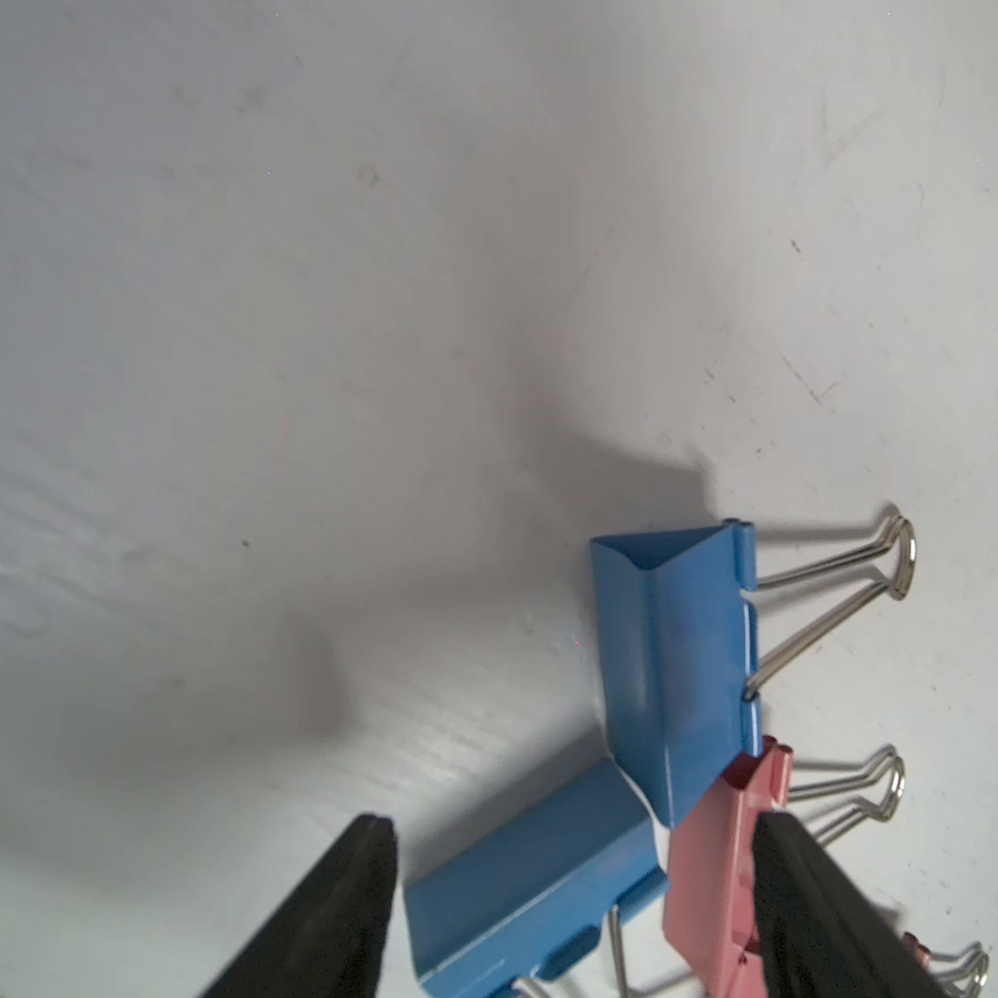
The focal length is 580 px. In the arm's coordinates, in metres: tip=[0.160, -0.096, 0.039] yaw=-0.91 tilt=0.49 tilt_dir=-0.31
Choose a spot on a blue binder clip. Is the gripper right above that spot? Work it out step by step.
Blue binder clip: pixel (508, 912)
Where the gripper would land: (512, 723)
Offset right in the image ≈ -0.007 m
Offset up in the image ≈ -0.027 m
Image right, in the arm's axes = (cos(yaw), sin(yaw)) = (cos(-0.91), sin(-0.91)) = (0.614, -0.790)
Image up, in the arm's axes = (-sin(yaw), cos(yaw)) = (0.790, 0.614)
Move = offset right × image right + offset up × image up = -0.007 × (0.614, -0.790) + (-0.027) × (0.790, 0.614) = (-0.026, -0.011) m
New position = tip + move = (0.160, -0.096) + (-0.026, -0.011) = (0.134, -0.107) m
Distance to move = √((-0.026)² + (-0.011)²) = 0.028 m
Lined up (within 0.02 m)? 0.028 ≥ 0.02, so no
